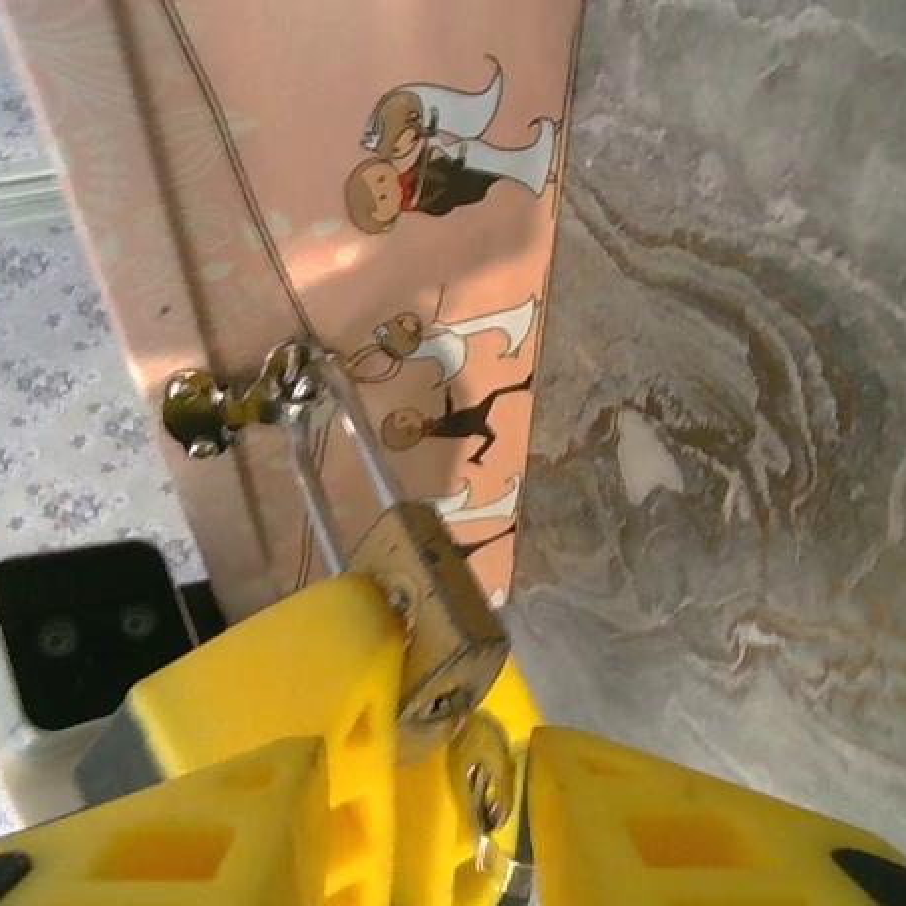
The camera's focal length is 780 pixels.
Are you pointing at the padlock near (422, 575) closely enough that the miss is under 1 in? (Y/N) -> Y
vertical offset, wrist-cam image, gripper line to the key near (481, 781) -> down by 0.8 in
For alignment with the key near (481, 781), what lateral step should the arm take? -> right by 0.3 in
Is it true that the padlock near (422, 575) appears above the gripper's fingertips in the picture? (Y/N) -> Y
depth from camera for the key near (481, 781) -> ~4.7 in
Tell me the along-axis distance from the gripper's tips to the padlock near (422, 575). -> ~0.8 in
